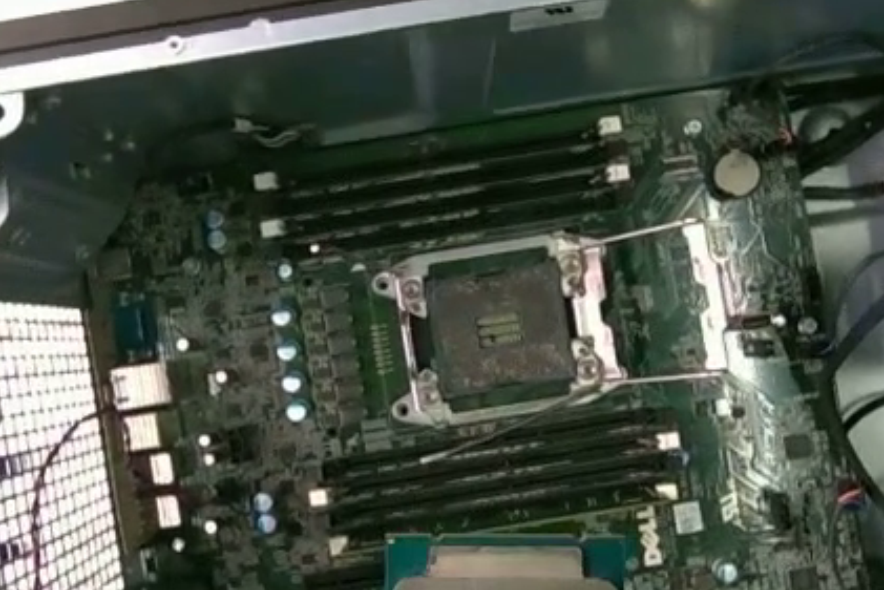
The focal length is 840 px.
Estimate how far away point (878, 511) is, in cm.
37.7
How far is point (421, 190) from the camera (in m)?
0.365
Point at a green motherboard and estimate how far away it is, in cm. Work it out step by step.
Location: (528, 324)
Edges: (177, 468), (810, 411)
Apparent size = √((810 - 177)² + (468 - 411)²) = 636 px
Physical size ≈ 27.8 cm
Distance from the camera = focal length · physical size / apparent size = 840 · 27.8 / 636 = 36.7 cm
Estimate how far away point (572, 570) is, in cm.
15.6
